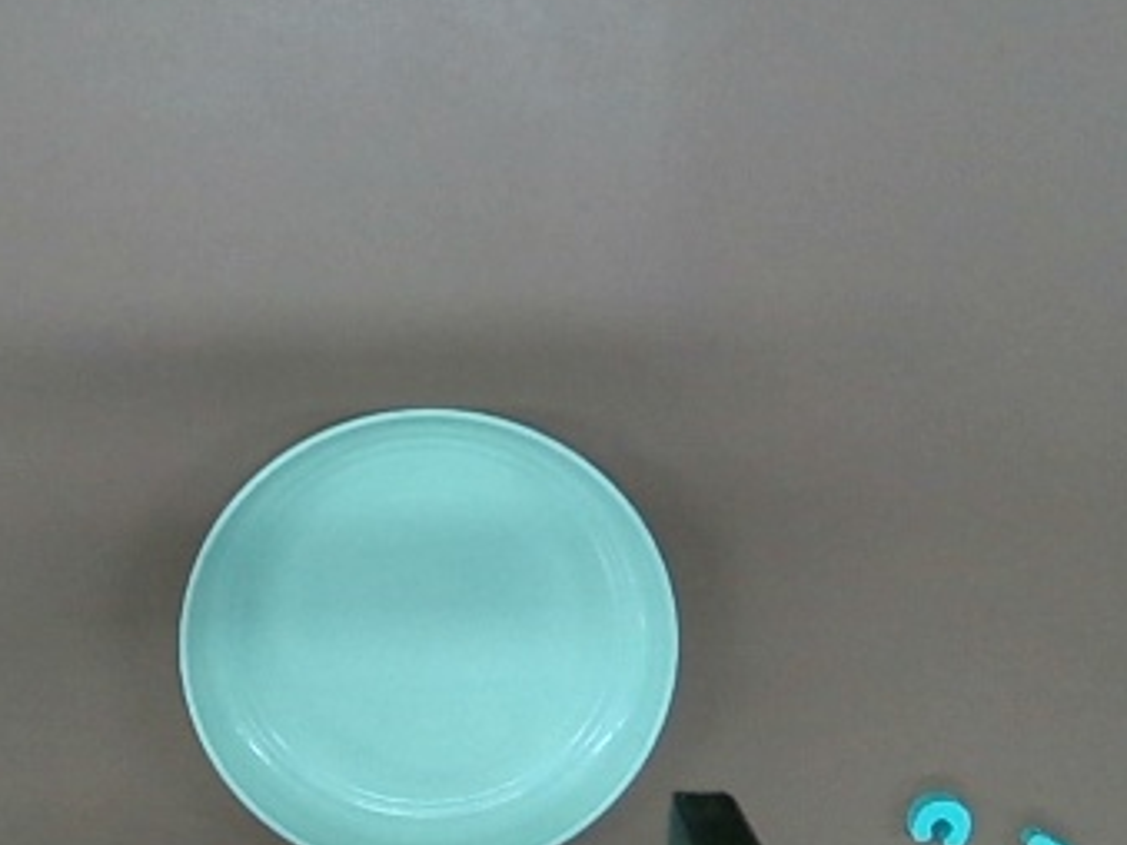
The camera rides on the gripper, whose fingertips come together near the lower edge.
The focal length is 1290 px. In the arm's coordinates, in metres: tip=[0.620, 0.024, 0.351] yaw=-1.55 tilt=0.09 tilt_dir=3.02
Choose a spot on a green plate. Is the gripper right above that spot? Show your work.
Green plate: at (423, 637)
Where the gripper would land: (359, 330)
Error right in the picture ~ 0.024 m
Error up in the picture ~ -0.129 m
Picture right, in the arm's axes = (cos(yaw), sin(yaw)) = (cos(-1.55), sin(-1.55)) = (0.021, -1.000)
Picture up, in the arm's axes = (-sin(yaw), cos(yaw)) = (1.000, 0.021)
Move = error right * picture right + error up * picture up = 0.024 * (0.021, -1.000) + (-0.129) * (1.000, 0.021) = (-0.128, -0.027) m
Goal = tip + move = (0.620, 0.024) + (-0.128, -0.027) = (0.492, -0.003) m
Length of the move = sqrt((-0.128)**2 + (-0.027)**2) = 0.131 m
Lined up (within 0.02 m)? 0.131 >= 0.02, so no
